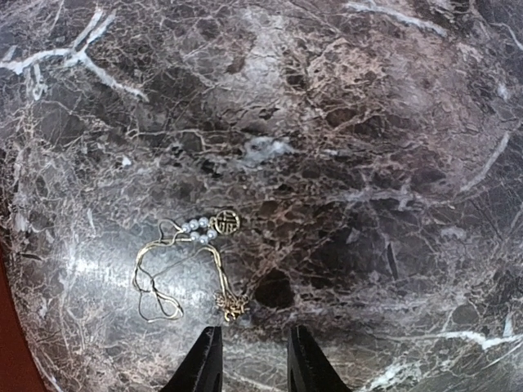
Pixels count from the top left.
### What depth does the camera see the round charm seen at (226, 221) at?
10.4 cm

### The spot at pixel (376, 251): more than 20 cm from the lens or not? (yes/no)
No

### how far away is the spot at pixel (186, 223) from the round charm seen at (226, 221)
1.6 cm

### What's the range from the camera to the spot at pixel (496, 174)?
9.4 cm

